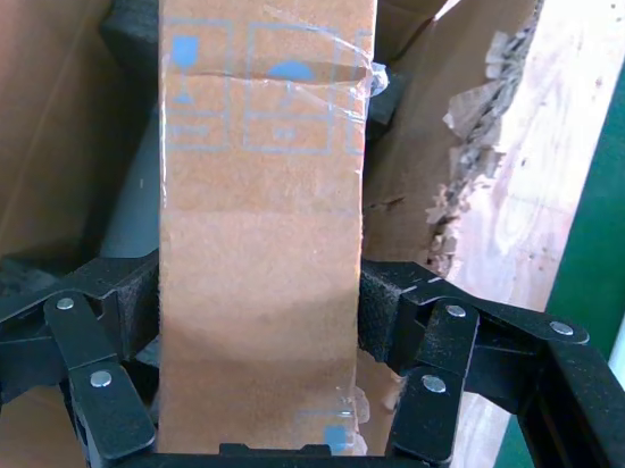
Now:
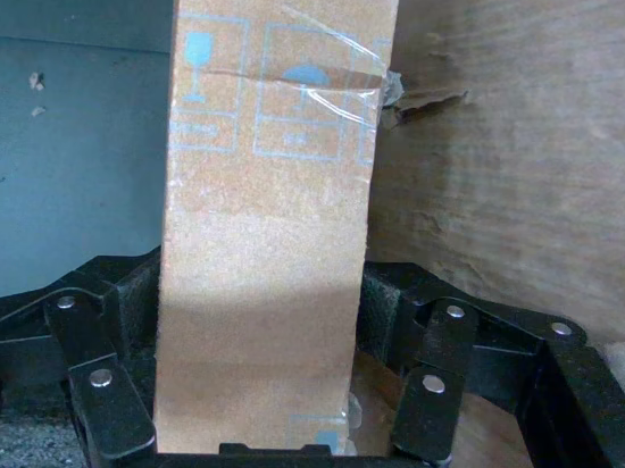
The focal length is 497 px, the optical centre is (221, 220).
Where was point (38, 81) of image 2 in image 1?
hidden
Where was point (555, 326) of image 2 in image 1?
on the gripper
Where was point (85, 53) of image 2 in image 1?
hidden
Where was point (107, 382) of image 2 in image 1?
on the gripper
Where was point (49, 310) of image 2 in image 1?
on the gripper
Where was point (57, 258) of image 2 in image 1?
hidden
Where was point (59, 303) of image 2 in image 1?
on the gripper
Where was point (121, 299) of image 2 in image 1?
on the gripper
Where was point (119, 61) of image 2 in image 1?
hidden
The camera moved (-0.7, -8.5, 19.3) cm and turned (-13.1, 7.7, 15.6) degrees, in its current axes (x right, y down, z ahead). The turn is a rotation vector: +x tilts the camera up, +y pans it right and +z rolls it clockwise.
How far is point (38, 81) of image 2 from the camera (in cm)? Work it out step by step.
Same point in image 1: hidden, so can't triangulate
Estimated depth ≈ 26.8 cm
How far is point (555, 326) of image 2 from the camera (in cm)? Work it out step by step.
Same point in image 1: it moves with the camera, so can't triangulate
Estimated depth ≈ 10.4 cm
